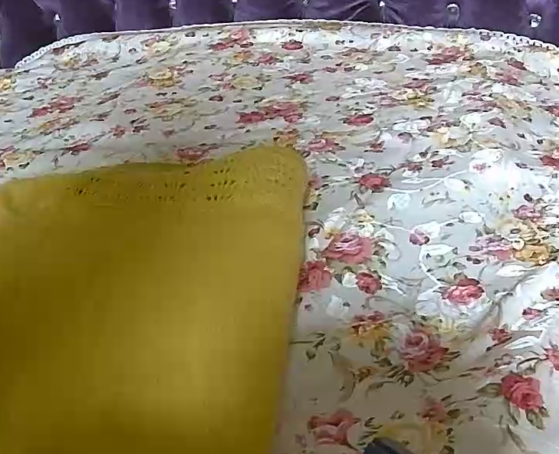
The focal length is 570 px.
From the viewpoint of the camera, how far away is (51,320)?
25.6 centimetres

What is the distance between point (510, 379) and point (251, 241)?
146mm

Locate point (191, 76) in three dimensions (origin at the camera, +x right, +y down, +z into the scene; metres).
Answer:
(-0.089, -0.162, 0.589)

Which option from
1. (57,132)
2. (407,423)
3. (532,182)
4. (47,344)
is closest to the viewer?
(407,423)

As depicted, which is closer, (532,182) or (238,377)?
(238,377)

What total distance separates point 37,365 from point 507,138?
37.4cm

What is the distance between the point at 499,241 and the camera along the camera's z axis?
1.109ft

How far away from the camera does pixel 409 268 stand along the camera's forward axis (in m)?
0.33

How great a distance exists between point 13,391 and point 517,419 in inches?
8.52

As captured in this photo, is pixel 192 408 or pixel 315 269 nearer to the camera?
pixel 192 408

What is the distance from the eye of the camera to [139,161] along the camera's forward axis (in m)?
0.44

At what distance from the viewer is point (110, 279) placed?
0.28 metres

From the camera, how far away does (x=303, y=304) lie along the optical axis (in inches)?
11.59

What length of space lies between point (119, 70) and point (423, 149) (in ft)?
1.33

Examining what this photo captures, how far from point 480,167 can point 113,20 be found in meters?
0.62

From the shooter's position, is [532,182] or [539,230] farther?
[532,182]

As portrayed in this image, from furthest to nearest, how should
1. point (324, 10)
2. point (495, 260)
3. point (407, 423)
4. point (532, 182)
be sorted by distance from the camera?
1. point (324, 10)
2. point (532, 182)
3. point (495, 260)
4. point (407, 423)

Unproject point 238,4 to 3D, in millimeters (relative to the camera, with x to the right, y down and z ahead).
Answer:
(-45, -304, 738)

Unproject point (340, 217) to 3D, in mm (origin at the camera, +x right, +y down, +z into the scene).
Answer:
(38, -6, 355)

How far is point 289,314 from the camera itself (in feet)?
0.86

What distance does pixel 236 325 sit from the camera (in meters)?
0.25

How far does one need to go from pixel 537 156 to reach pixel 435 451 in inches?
11.64

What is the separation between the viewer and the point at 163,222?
12.28 inches
